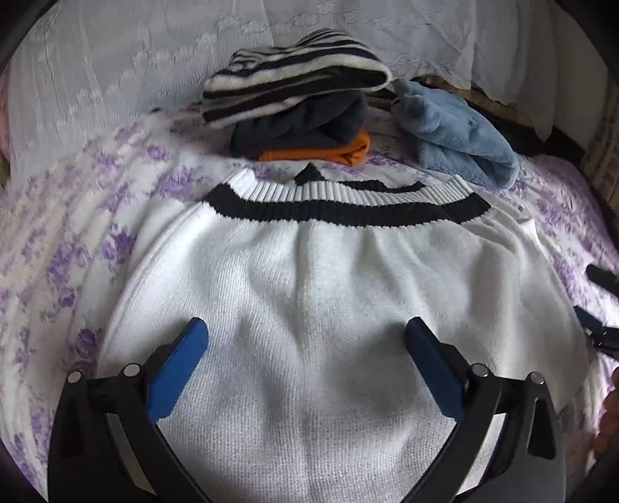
How far away does the surface at <476, 101> sit from the point where this was shot (centimetres)?
Answer:
It's about 39.6 centimetres away.
What distance is there between the surface at <183, 434> and the surface at <426, 162> (centimetres)?
Answer:
My estimate is 33.3 centimetres.
What depth would a depth sensor at the camera report for the surface at <502, 195> (centimetres)?
Answer:
Estimated at 23.5 centimetres.
